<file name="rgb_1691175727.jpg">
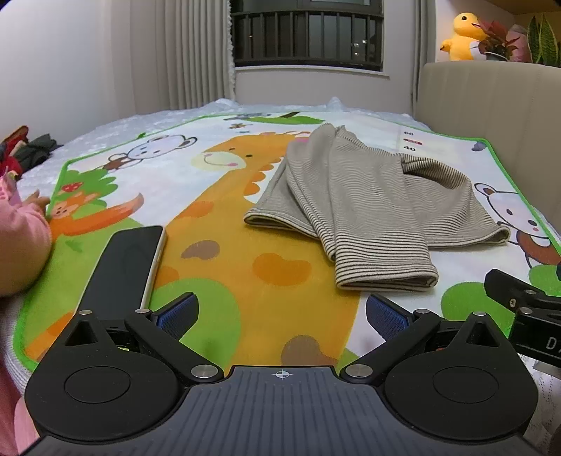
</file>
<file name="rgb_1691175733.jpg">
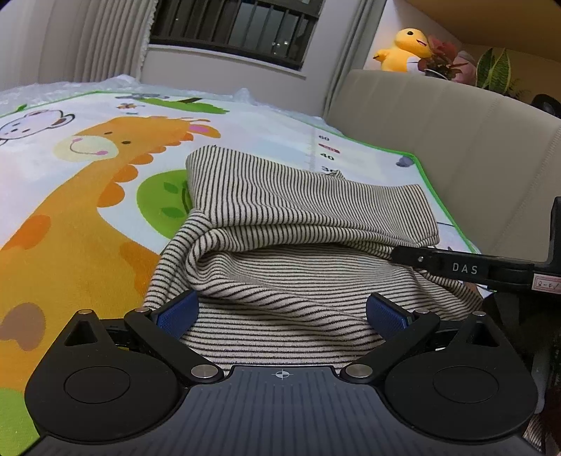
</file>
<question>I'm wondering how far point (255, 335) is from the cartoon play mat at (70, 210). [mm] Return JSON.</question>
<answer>{"answer_mm": 182}</answer>
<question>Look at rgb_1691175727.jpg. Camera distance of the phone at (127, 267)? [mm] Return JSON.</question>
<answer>{"answer_mm": 220}</answer>
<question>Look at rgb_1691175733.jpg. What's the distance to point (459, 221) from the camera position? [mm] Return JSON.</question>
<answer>{"answer_mm": 462}</answer>
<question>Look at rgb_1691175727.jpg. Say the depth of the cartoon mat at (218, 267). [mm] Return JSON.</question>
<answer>{"answer_mm": 232}</answer>
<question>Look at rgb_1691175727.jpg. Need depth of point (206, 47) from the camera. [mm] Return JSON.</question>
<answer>{"answer_mm": 1727}</answer>
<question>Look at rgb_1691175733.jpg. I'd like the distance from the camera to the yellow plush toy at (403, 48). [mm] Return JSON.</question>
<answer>{"answer_mm": 916}</answer>
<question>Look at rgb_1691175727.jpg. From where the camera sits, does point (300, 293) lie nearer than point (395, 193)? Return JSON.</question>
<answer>{"answer": true}</answer>
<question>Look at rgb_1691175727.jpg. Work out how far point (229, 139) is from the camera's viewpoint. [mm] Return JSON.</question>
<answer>{"answer_mm": 601}</answer>
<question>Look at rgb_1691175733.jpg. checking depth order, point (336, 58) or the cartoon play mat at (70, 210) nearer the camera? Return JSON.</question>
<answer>{"answer": "cartoon play mat at (70, 210)"}</answer>
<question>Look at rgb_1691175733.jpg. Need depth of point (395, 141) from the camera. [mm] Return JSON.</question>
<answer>{"answer_mm": 711}</answer>
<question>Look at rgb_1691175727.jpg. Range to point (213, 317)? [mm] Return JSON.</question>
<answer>{"answer_mm": 185}</answer>
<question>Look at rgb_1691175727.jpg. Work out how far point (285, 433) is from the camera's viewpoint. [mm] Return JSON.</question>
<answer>{"answer_mm": 41}</answer>
